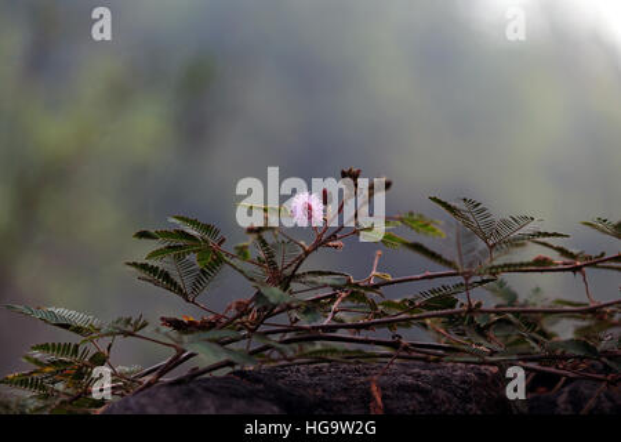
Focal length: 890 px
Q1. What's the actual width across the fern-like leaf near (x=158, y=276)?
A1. 0.012 metres

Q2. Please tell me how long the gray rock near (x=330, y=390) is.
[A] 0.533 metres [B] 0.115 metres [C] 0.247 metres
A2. C

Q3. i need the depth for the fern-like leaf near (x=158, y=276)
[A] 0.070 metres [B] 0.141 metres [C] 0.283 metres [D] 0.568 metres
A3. D

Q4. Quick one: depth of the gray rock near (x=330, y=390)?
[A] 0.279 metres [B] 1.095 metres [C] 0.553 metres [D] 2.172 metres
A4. C

